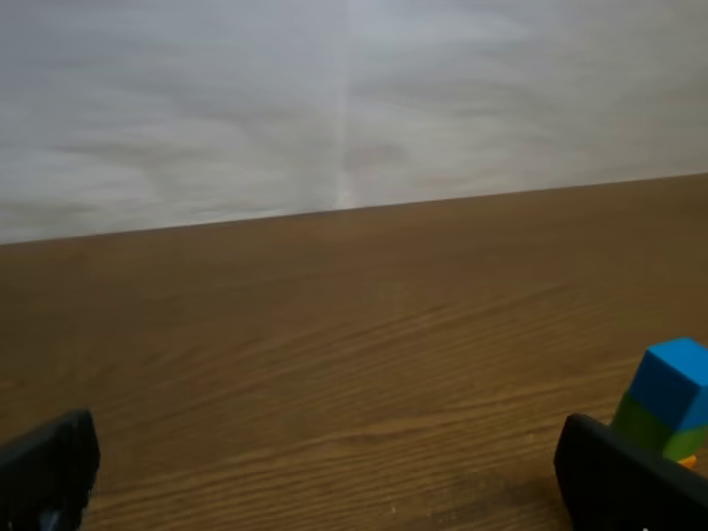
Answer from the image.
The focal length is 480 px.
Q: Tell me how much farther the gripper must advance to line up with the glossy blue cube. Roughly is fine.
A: Approximately 4 inches.
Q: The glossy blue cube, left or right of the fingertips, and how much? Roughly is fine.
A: About 6 inches right, I think.
